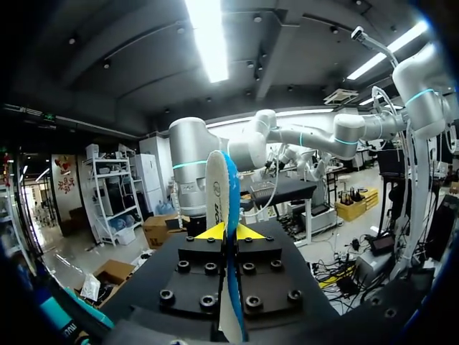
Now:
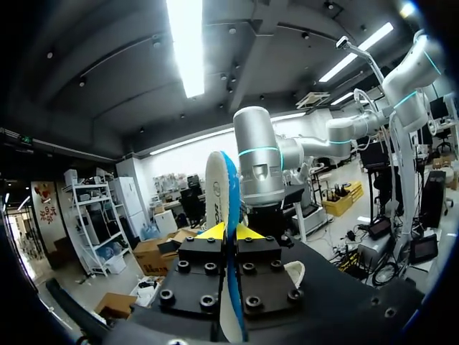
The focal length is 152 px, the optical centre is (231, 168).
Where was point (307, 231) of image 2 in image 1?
[313, 231]
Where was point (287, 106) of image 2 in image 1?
[315, 101]
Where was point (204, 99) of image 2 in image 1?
[229, 85]
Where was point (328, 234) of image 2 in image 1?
[334, 238]
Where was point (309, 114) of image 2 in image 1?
[337, 111]
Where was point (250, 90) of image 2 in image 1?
[277, 80]
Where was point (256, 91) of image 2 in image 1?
[283, 82]
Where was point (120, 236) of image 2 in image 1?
[135, 209]
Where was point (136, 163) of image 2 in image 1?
[159, 142]
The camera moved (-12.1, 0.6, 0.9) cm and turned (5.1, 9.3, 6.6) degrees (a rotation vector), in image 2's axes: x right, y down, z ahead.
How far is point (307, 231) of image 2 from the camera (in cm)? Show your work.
Match in image 1: (313, 231)
Lens distortion: too large to triangulate
Estimated depth ≈ 169.4 cm
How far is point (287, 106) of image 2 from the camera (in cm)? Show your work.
Match in image 1: (315, 101)
Lens distortion: too large to triangulate
Estimated depth ≈ 496.6 cm
